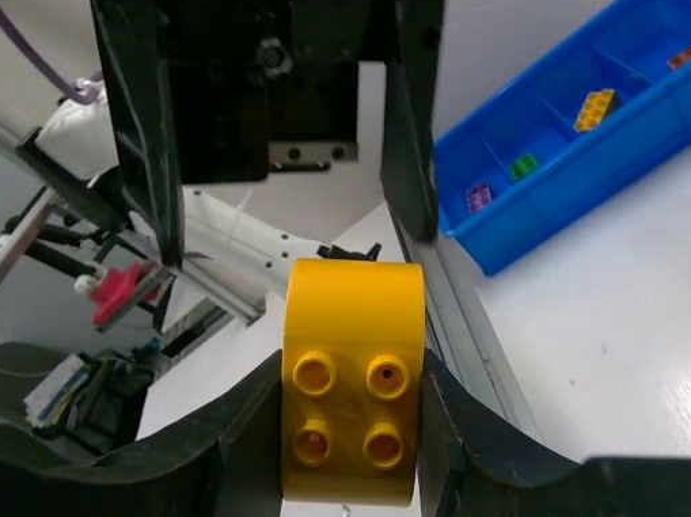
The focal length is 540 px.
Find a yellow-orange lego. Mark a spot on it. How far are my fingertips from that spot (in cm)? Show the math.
Where the fingertips would meet: at (353, 359), depth ≈ 14.9 cm
Yellow-orange lego: at (355, 324), depth ≈ 12.2 cm
Forward = object depth − fingertip depth = 12.2 − 14.9 = -2.7 cm
Right of the fingertips ≈ 0.1 cm
Down from the fingertips ≈ -1.1 cm
Total distance = √(forward² + right² + down²) = √((-2.7)² + 0.1² + (-1.1)²) = 2.9 cm
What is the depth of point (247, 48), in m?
0.209
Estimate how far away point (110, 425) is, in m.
2.557
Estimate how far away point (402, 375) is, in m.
0.121
